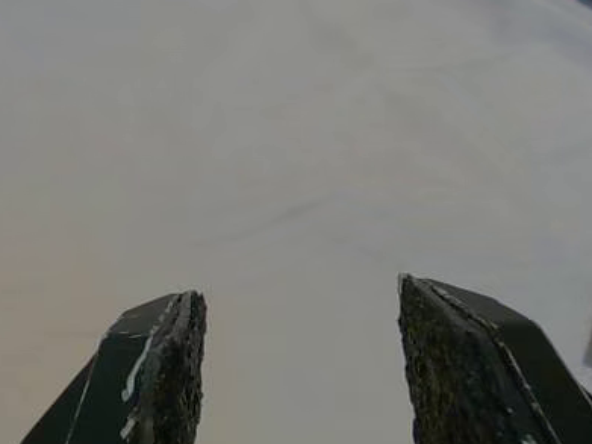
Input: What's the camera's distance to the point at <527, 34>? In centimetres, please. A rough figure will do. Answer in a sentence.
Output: The point at <527, 34> lies at roughly 42 cm from the camera.
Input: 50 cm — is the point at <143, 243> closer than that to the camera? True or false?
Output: True.
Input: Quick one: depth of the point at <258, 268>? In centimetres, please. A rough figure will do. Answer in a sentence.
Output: From where the picture was taken, the point at <258, 268> is about 28 cm away.
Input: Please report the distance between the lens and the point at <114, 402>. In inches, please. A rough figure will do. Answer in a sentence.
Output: The point at <114, 402> appears at a camera distance of 3 in.
